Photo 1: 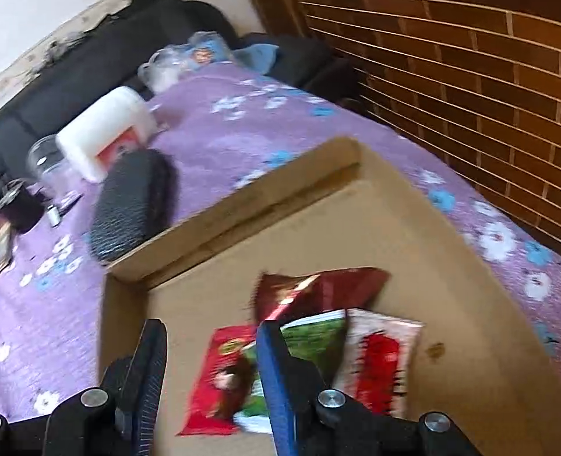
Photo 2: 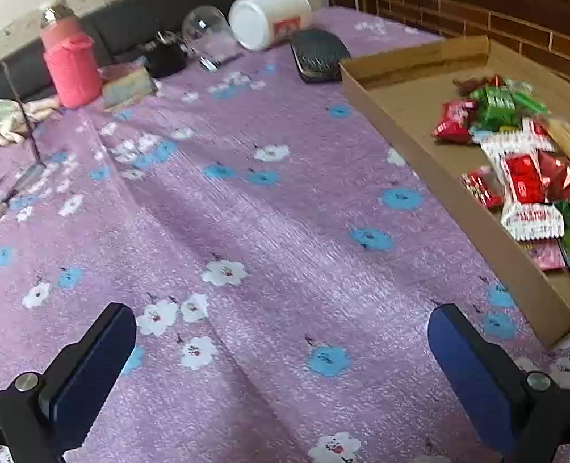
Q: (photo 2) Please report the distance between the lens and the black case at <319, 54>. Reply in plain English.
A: Looking through the camera, the black case at <319, 54> is about 0.351 m away.
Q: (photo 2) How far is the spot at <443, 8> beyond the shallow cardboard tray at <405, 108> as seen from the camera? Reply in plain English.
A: The range offset of the spot at <443, 8> beyond the shallow cardboard tray at <405, 108> is 0.551 m.
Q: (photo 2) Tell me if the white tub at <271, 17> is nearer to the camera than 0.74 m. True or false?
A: True.
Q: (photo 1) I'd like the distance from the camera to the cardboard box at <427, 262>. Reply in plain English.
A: The z-distance from the camera to the cardboard box at <427, 262> is 0.200 m.
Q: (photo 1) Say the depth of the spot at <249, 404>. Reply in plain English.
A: The spot at <249, 404> sits 0.163 m from the camera.
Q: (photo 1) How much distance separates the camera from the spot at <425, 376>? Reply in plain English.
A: The spot at <425, 376> appears at a camera distance of 0.158 m.
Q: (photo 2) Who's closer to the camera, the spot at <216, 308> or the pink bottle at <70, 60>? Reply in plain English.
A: In the depth comparison of the spot at <216, 308> and the pink bottle at <70, 60>, the closer one is the spot at <216, 308>.
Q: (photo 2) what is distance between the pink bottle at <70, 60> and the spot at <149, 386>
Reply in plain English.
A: The real-world distance between the pink bottle at <70, 60> and the spot at <149, 386> is approximately 0.492 m.
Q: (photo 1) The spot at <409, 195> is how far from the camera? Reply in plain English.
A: The depth of the spot at <409, 195> is 0.199 m.
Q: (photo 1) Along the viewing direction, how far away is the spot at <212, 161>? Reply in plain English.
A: The distance from the camera to the spot at <212, 161> is 0.344 m.
